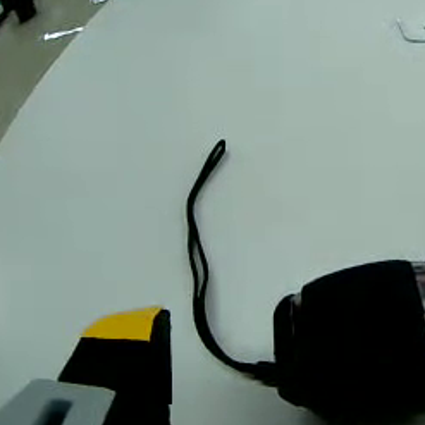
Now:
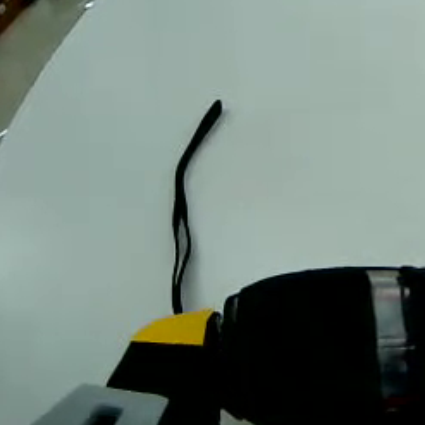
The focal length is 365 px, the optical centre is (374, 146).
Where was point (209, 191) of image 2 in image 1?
[218, 223]
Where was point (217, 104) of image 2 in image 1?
[221, 143]
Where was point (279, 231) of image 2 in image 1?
[290, 255]
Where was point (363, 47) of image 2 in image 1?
[349, 95]
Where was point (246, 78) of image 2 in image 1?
[244, 120]
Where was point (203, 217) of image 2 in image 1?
[216, 244]
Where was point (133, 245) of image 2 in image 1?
[145, 271]
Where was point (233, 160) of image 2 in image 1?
[239, 194]
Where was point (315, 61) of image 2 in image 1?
[307, 106]
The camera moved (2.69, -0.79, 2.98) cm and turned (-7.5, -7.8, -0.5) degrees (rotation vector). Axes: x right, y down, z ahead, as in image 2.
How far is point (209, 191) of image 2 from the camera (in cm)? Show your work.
In image 1: (218, 223)
Lens distortion: too large to triangulate
Depth by eye ≈ 18.6 cm
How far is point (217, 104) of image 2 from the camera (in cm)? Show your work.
In image 1: (221, 143)
Lens distortion: too large to triangulate
Depth by eye ≈ 21.6 cm
